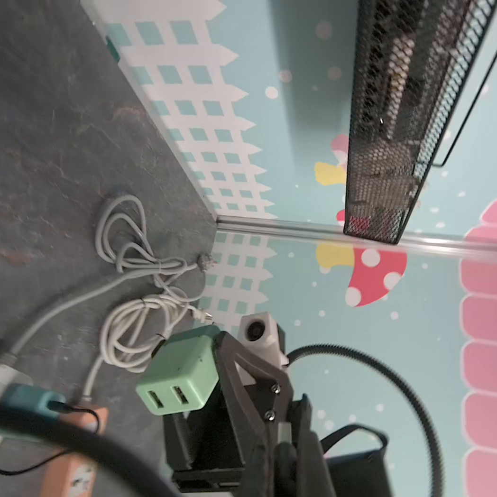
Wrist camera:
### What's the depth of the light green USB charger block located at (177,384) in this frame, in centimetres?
Approx. 18 centimetres

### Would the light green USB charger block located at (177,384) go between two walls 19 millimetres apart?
No

